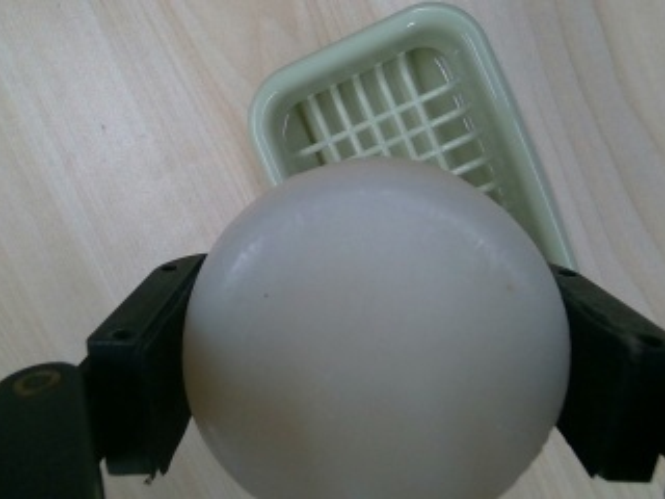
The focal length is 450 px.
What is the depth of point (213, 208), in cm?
18.9
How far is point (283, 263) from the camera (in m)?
0.07
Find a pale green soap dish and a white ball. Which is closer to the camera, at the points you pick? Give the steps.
Pale green soap dish: pixel (400, 94), depth ≈ 17.2 cm
White ball: pixel (379, 339), depth ≈ 6.9 cm
Depths: 6.9 < 17.2
Answer: white ball
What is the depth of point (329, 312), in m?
0.07
